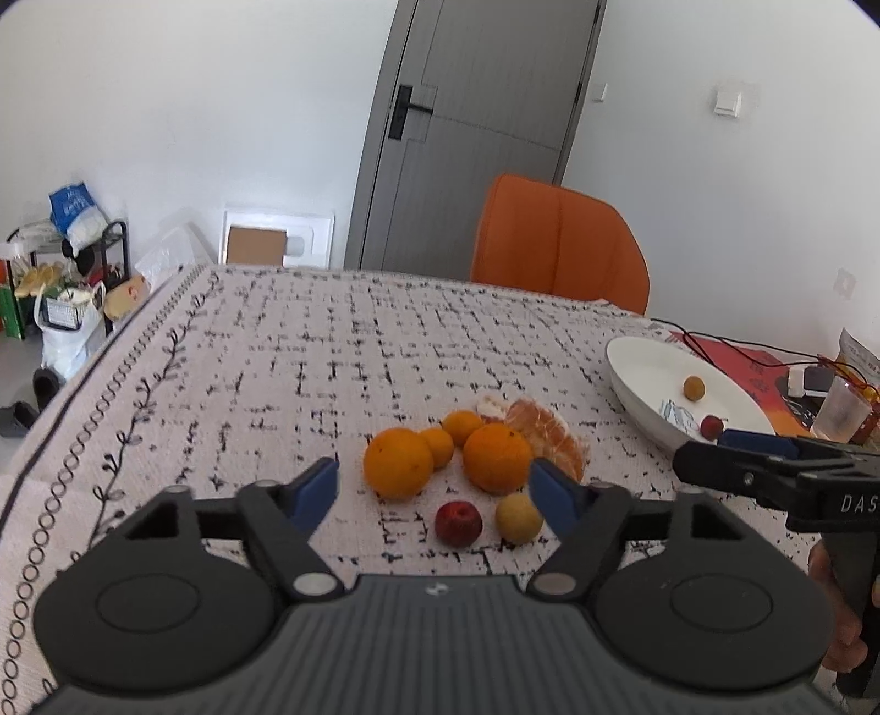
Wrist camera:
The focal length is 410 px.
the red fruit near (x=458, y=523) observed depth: 19.3 centimeters
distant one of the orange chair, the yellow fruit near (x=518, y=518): the orange chair
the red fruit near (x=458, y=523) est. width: 2.4 centimeters
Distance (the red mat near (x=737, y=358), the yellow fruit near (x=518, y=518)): 68.1 centimeters
